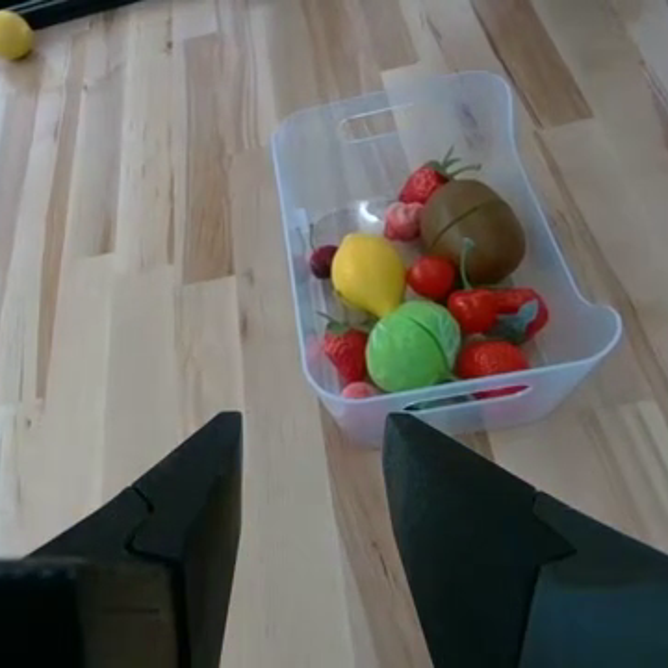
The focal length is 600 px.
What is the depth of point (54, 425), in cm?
37.9
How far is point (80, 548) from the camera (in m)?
0.060
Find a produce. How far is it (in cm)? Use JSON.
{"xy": [366, 266], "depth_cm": 34.2}
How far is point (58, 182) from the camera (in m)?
0.493
